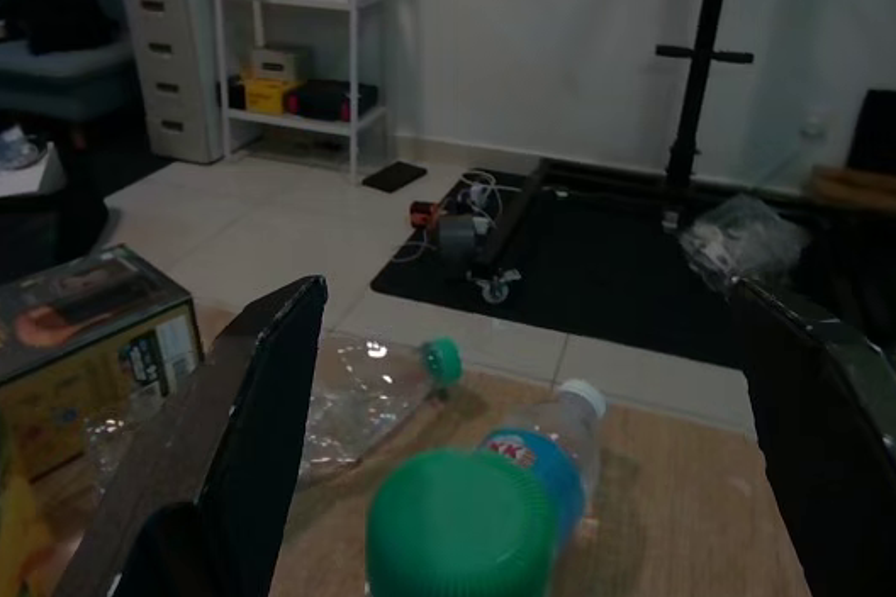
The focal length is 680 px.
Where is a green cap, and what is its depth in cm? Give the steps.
Position in the image: (460, 521)
Edges: (367, 536), (554, 536)
Size in the image = 554 - 367 = 187 px
Actual size ≈ 3.1 cm
Distance = focal length × actual size / size in the image = 680 × 3.1 / 187 = 11.3 cm
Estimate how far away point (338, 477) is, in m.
0.352
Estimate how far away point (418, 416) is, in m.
0.391
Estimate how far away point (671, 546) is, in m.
0.324
